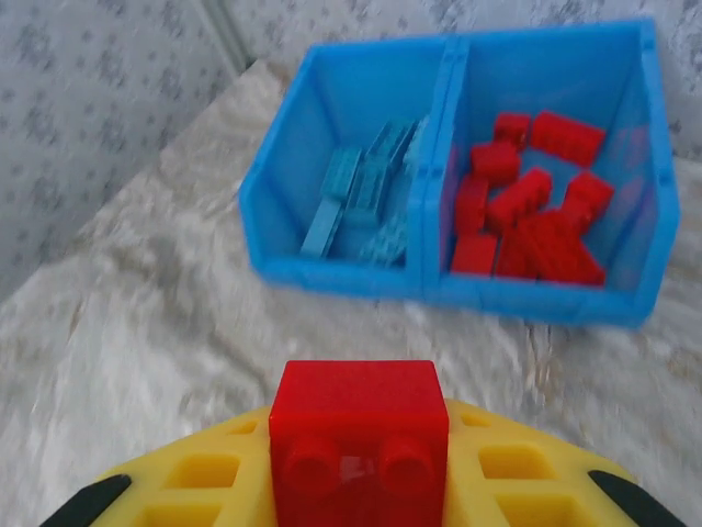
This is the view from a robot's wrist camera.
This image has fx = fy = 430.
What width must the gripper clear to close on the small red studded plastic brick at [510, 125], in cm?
About 3.1 cm, judging by the image.

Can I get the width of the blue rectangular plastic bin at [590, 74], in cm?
Just about 30.2 cm.

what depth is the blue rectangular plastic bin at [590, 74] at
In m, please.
0.376 m or so.

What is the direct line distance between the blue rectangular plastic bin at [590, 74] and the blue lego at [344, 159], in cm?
approx 24.4 cm

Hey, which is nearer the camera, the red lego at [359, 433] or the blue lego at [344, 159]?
Closer: the red lego

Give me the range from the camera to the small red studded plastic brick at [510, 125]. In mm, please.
422 mm.

